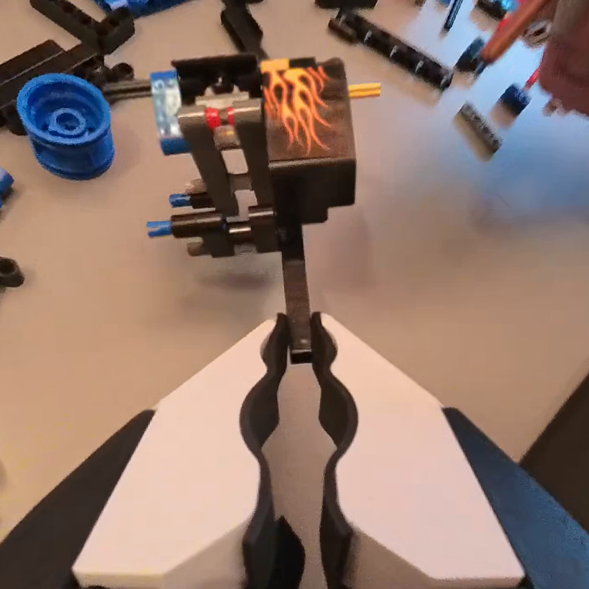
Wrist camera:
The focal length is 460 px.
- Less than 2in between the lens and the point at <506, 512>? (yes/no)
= no
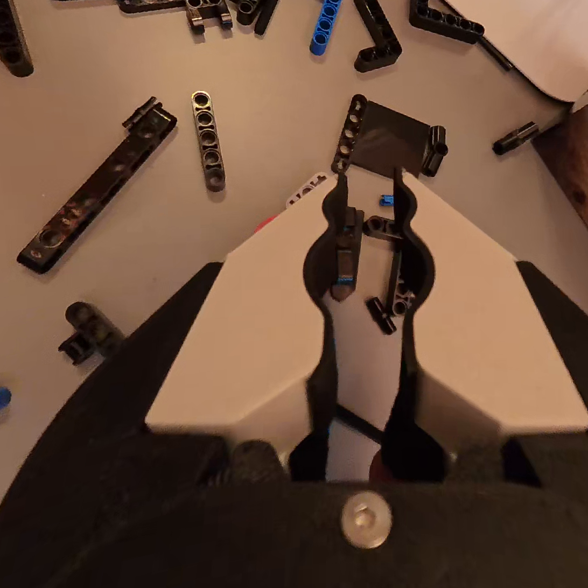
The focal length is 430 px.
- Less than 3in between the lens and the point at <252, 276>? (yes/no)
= no
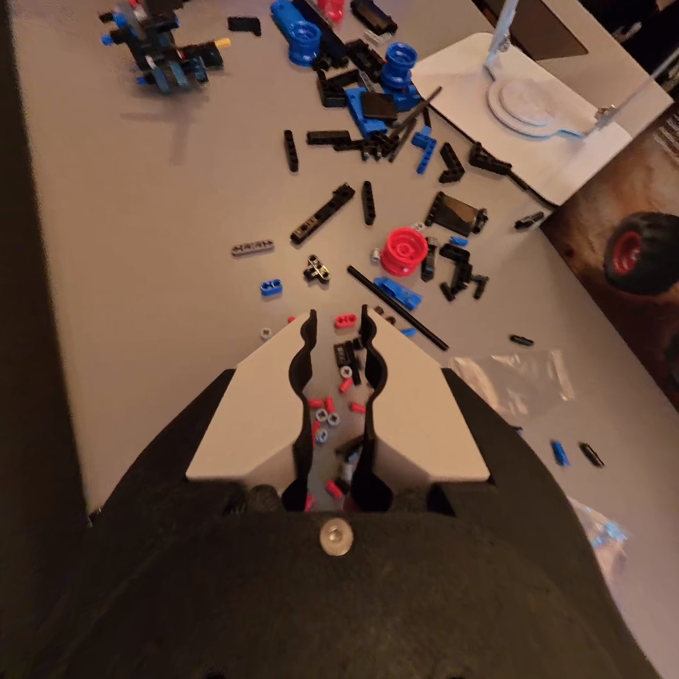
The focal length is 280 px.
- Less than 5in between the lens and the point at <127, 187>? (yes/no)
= no
